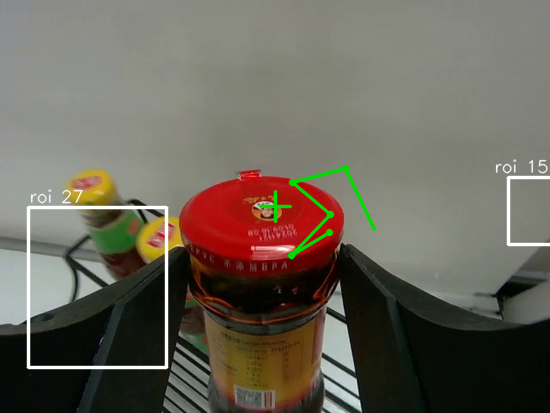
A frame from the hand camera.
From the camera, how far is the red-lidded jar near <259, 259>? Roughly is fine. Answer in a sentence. The camera is 107 mm from the red-lidded jar near <259, 259>.
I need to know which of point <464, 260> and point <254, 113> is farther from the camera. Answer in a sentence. It's point <464, 260>.
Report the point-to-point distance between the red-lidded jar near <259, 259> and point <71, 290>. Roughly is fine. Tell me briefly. ~561 mm
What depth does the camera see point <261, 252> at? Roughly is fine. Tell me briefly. Around 108 mm.
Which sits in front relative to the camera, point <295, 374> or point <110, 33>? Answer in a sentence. Point <295, 374> is nearer.
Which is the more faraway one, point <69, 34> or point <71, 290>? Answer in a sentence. Point <71, 290> is further away.
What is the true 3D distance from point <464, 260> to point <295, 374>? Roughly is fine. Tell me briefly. Close to 428 mm.
